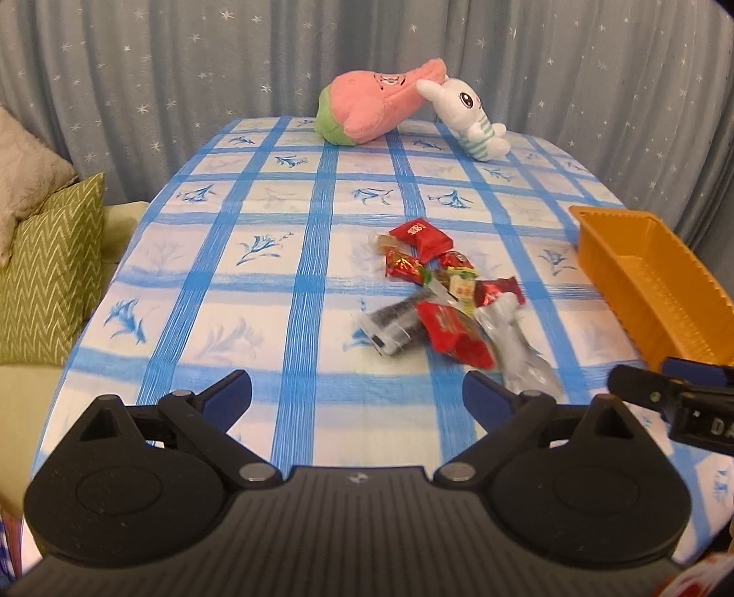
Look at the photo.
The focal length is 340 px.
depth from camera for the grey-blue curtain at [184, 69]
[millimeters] 613 mm
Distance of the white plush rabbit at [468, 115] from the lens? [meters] 0.477 m
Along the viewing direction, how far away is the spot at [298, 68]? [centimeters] 65.0 cm
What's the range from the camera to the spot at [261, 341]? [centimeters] 26.9 cm
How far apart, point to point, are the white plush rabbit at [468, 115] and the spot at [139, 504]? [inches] 22.8 in
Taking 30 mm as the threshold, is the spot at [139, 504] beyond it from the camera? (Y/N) Y
